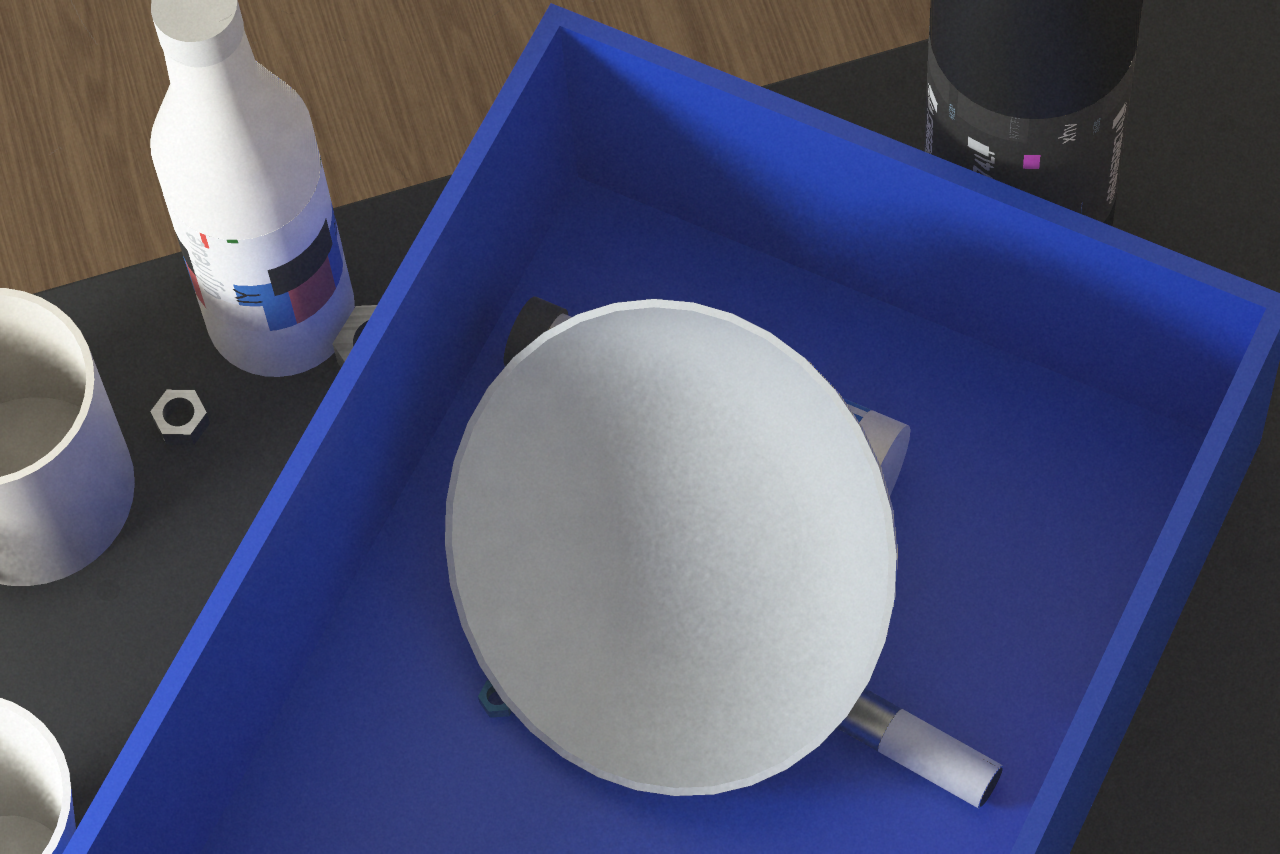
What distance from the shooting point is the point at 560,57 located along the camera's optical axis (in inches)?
58.31

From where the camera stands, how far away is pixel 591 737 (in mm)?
1459

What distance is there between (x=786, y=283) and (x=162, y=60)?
1.115m

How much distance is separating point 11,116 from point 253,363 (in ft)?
3.547

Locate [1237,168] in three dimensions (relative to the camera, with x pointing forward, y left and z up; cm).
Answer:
(156.1, -24.0, 10.4)

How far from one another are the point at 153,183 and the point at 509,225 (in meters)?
1.070

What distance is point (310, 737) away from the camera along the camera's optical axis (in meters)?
1.471

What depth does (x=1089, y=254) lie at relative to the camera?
56.16 inches

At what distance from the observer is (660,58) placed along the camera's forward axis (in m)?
1.456

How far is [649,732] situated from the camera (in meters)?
1.460

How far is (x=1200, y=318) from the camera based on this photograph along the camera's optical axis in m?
1.430

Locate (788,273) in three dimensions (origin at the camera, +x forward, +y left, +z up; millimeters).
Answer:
(1546, -59, 61)

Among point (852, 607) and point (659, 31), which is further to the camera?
point (659, 31)

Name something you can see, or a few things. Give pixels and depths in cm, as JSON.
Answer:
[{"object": "bottle", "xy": [247, 195], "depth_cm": 141.2}, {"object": "nut", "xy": [174, 404], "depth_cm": 153.1}]

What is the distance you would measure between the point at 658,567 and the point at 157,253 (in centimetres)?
110.5

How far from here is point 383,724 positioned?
1.472 metres

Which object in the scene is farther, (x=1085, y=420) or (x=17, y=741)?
(x=1085, y=420)

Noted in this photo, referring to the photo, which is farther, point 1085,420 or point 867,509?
point 1085,420
